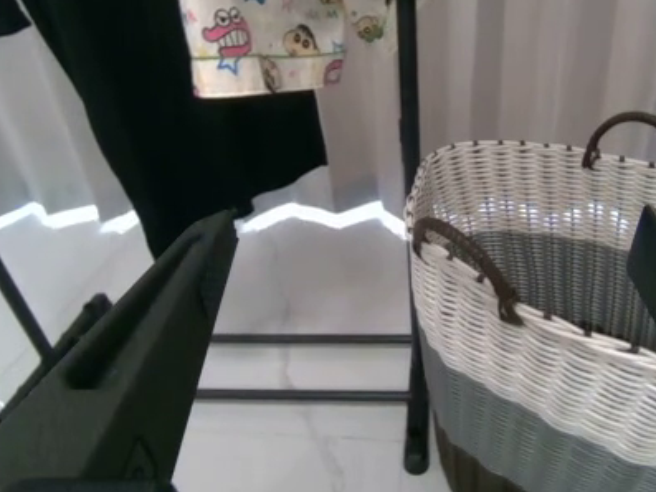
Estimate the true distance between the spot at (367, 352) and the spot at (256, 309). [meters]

0.269 metres.

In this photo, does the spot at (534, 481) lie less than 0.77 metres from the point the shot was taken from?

Yes.

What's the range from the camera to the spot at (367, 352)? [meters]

1.060 metres.

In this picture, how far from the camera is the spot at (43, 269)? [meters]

1.366 metres.

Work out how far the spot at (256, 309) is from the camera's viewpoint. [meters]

1.185 metres.

